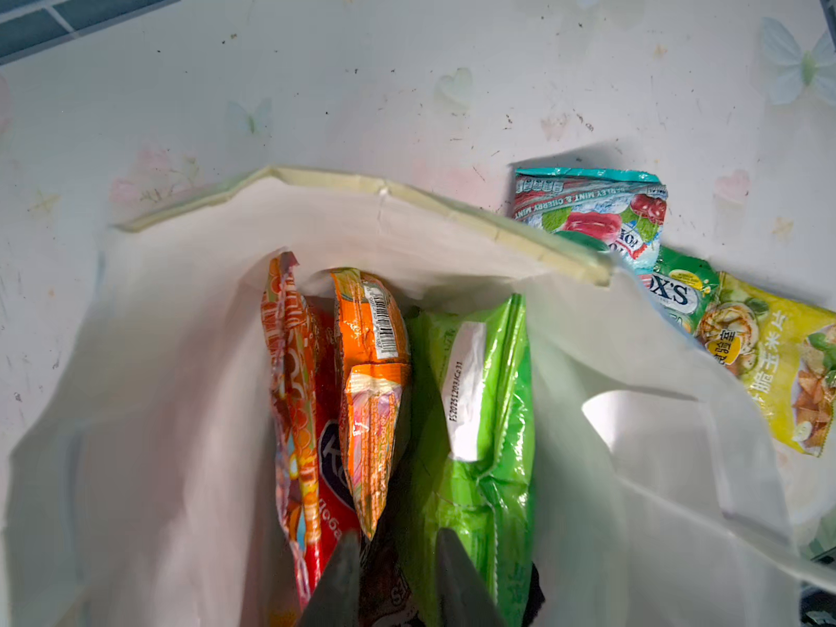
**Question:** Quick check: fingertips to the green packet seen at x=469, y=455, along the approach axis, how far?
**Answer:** Approx. 3.5 cm

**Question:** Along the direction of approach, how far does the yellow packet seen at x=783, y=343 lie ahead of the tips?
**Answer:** Approx. 22.2 cm

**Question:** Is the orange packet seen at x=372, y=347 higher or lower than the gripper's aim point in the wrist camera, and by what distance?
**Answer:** 2.1 cm up

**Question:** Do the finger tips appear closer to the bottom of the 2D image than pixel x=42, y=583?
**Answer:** No

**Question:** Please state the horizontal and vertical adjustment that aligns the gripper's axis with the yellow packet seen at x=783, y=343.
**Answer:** 35.5 cm to the right / 6.2 cm down

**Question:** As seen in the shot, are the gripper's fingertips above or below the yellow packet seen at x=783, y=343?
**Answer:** Below

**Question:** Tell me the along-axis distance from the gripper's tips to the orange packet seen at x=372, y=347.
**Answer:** Approx. 6.1 cm

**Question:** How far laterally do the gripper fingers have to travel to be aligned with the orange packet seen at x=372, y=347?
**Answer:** 1.0 cm to the left

